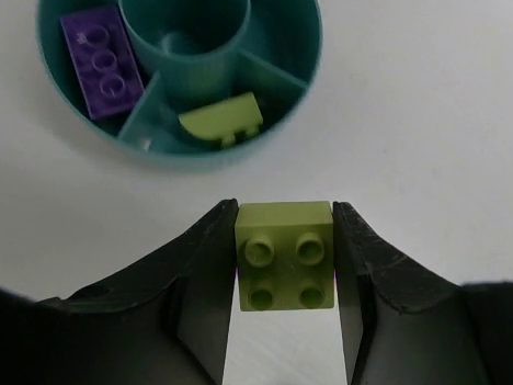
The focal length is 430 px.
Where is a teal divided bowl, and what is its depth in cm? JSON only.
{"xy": [216, 3], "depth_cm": 24.9}
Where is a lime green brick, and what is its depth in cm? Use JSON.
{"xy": [282, 237], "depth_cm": 12.9}
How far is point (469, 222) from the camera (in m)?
0.350
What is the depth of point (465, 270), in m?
0.342
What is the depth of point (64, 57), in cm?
23.6
